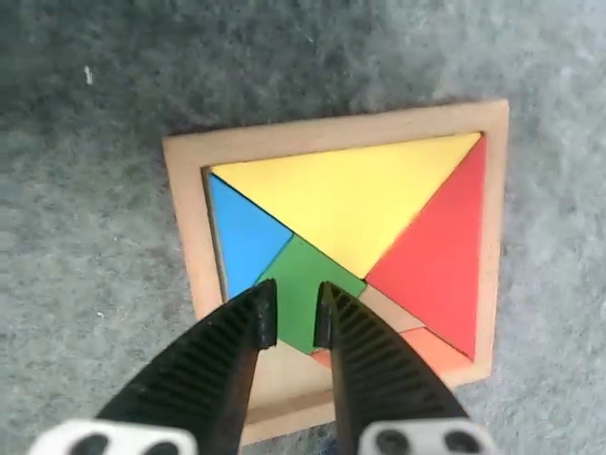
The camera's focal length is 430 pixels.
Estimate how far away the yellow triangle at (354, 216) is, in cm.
16.1
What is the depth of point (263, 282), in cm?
12.6
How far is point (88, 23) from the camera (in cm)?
12.2
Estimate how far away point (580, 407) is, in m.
0.234
